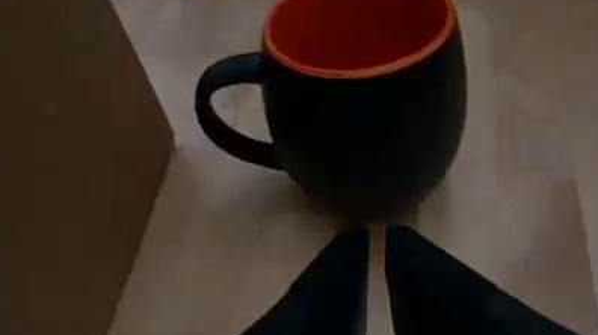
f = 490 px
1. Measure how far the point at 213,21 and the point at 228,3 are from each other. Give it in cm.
The actual distance between the point at 213,21 and the point at 228,3 is close to 3.0 centimetres.
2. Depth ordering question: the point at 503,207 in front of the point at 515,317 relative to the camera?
No.
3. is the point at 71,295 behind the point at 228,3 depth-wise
No.
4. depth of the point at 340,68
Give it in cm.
The range from the camera to the point at 340,68 is 26.2 centimetres.
